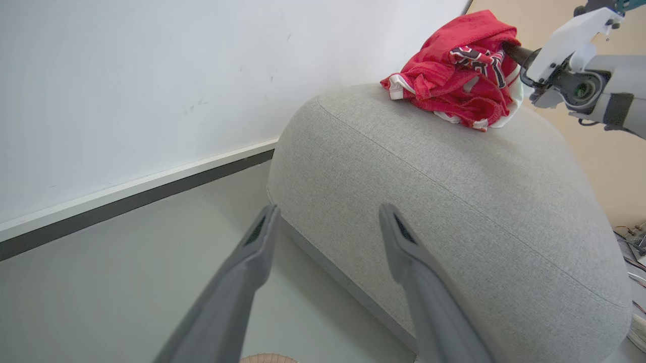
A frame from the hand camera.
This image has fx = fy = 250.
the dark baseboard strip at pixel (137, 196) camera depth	20 inches
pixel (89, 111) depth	14 inches
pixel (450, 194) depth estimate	12 inches
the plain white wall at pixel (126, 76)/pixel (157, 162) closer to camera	the plain white wall at pixel (126, 76)
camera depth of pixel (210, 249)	20 inches
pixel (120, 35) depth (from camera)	13 inches
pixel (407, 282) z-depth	3 inches
